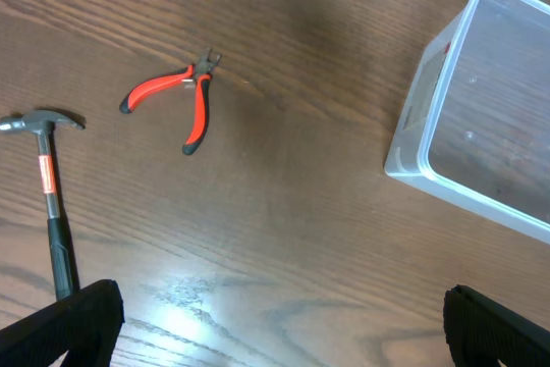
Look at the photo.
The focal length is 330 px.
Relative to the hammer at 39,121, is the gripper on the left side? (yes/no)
No
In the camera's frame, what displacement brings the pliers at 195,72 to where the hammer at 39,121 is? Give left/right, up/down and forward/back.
13.8 cm left, then 5.5 cm down, then 3.1 cm back
